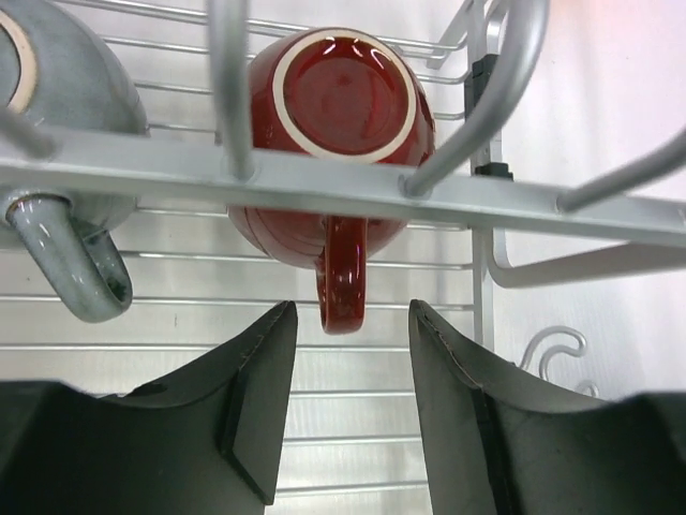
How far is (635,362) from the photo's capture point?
12.04 inches

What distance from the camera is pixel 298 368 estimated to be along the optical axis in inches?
10.20

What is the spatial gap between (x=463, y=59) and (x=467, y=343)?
11.02 inches

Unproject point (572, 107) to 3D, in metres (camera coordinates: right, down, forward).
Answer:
(0.177, -0.119, 0.328)

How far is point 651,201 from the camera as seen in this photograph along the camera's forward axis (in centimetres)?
8.0

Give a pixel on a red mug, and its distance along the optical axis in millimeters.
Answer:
(341,119), 155 millimeters

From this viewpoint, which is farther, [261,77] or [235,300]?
[235,300]

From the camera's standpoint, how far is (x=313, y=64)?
15.7 cm

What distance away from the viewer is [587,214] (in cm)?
7.6

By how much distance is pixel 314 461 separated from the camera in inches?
9.94

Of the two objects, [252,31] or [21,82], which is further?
[252,31]

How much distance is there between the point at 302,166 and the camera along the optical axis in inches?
2.68

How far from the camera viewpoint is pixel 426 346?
0.362 ft

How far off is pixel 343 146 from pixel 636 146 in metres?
0.300

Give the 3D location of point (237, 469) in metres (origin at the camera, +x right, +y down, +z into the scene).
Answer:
(-0.021, 0.039, 0.077)

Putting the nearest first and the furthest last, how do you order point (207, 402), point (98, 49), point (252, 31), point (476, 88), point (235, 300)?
point (207, 402)
point (98, 49)
point (476, 88)
point (235, 300)
point (252, 31)

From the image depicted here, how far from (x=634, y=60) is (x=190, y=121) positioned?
35.9 centimetres

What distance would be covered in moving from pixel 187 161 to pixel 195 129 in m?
0.228

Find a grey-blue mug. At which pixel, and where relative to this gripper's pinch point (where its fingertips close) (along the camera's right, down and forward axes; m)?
(64, 87), offset (-0.096, -0.076, -0.011)
